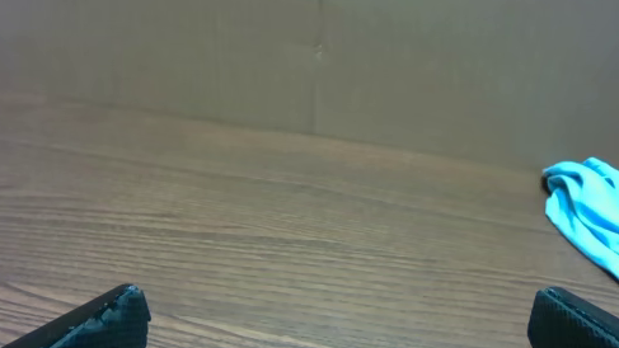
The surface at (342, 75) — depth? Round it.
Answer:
Around 59 cm.
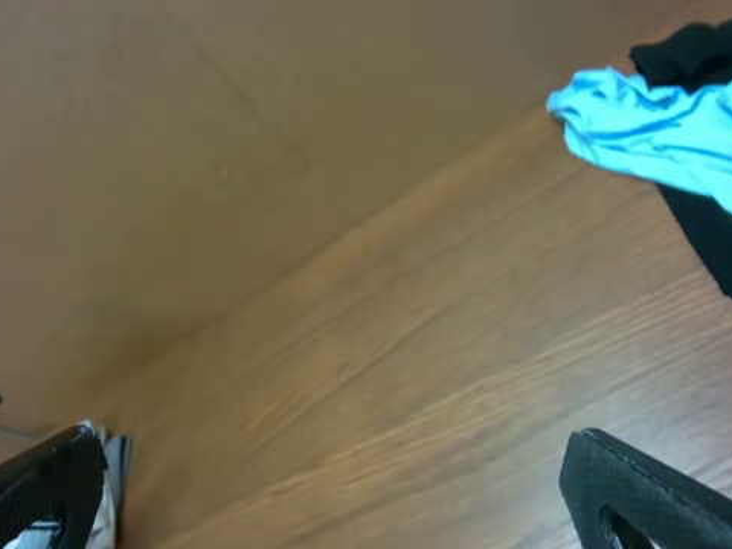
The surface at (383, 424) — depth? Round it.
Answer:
Around 62 cm.
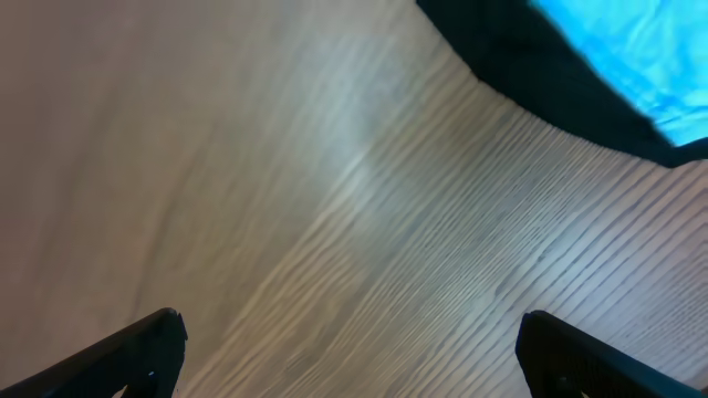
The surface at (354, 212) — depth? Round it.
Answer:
Around 32 cm.
